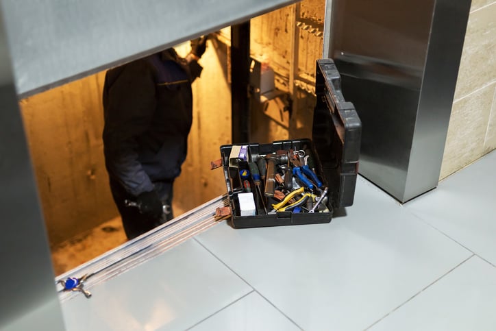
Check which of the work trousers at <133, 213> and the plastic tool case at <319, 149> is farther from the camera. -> The work trousers.
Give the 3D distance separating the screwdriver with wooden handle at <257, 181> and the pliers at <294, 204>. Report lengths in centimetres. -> Approx. 14.0 cm.
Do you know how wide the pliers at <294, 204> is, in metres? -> Approx. 0.043 m.
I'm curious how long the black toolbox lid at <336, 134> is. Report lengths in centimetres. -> Approx. 43.8 cm.
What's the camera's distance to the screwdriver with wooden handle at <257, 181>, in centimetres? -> Approx. 289.3 cm.
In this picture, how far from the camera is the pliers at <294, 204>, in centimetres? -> Approx. 283.8 cm.
